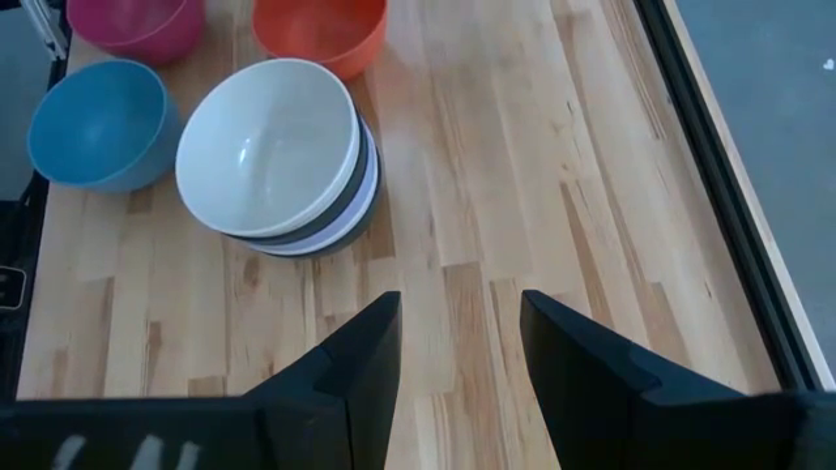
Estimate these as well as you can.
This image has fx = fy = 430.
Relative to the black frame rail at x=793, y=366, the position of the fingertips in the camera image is higher.
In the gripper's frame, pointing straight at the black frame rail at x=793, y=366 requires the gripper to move down.
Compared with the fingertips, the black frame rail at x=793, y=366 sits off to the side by 31.0 cm to the right.
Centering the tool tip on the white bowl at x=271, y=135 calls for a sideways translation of 15.5 cm to the left.
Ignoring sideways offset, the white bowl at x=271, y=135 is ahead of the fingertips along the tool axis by 30.6 cm.
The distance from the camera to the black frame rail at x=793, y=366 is 36.7 cm.
